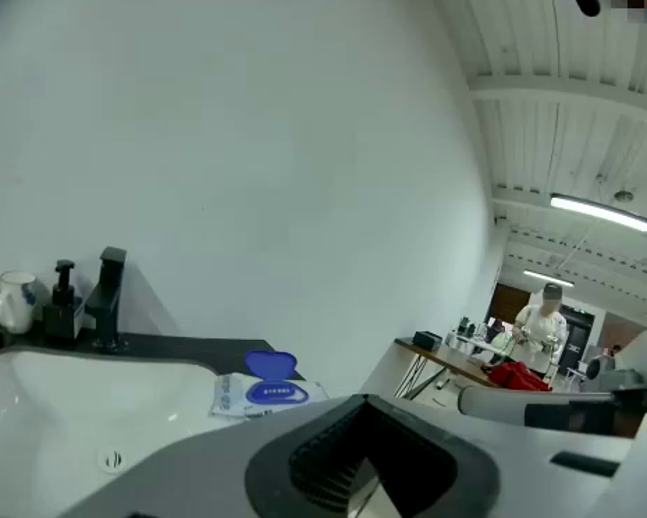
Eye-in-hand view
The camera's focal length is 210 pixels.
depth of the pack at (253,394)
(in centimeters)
approx. 30.5cm
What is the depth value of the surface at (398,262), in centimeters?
approx. 106.0cm
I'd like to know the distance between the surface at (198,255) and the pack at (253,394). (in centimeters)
approx. 33.0cm
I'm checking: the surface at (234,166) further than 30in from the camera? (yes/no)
no
